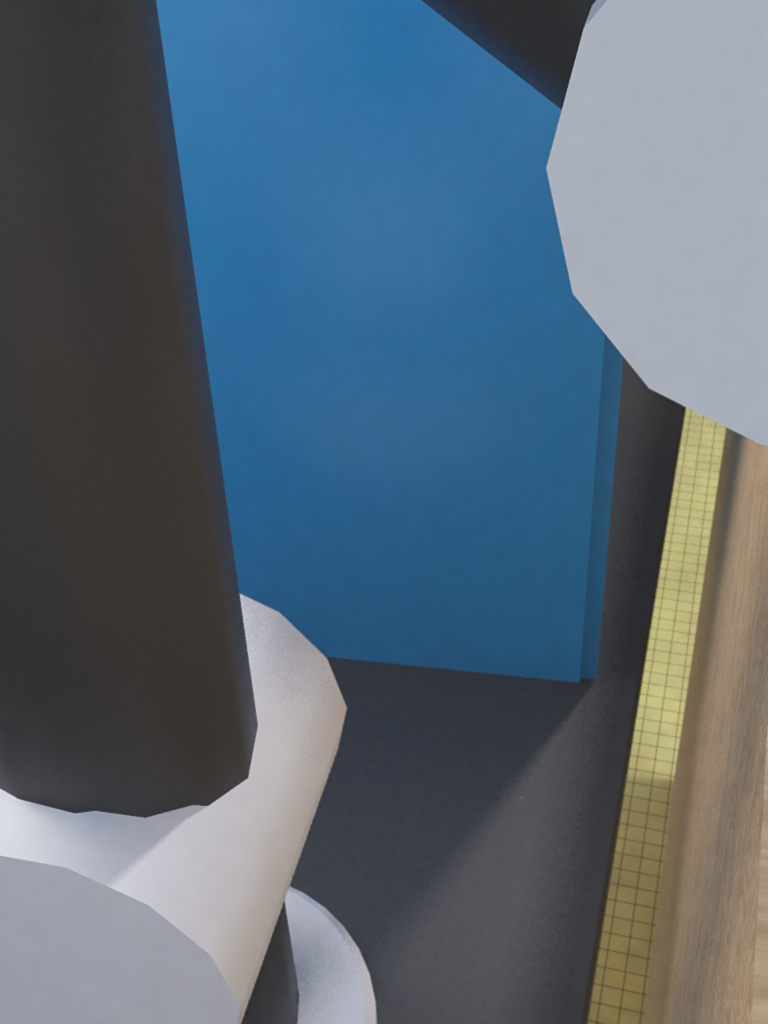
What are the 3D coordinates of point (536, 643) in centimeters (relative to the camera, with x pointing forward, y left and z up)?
(64.8, -7.8, -6.7)

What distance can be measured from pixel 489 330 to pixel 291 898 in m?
0.252

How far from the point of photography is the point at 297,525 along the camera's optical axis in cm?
62.9

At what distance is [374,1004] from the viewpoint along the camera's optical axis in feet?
1.603

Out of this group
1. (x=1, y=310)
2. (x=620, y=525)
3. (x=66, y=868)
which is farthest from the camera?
(x=620, y=525)

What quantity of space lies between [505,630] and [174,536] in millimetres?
364

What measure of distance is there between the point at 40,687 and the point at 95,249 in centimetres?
11.7

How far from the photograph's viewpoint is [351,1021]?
1.573 feet

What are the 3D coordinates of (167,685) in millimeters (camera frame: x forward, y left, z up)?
(326, 56, -45)

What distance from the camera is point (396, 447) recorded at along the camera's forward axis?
0.588 meters

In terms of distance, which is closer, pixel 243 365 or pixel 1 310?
pixel 1 310

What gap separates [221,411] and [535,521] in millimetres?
157

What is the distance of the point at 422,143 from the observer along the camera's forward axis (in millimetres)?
495

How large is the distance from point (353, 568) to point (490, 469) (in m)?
0.097

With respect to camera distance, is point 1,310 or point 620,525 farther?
point 620,525

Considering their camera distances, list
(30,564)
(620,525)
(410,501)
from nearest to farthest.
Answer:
1. (30,564)
2. (410,501)
3. (620,525)

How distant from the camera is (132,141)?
9.86 inches

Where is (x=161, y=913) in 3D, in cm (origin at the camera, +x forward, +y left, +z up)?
(33.3, 5.9, -10.6)

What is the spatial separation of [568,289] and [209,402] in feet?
0.818

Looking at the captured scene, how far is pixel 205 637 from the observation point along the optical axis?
0.331m

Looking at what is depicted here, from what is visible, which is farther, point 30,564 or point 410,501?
point 410,501

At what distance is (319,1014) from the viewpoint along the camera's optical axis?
1.582 ft

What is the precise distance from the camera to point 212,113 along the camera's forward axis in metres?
0.503
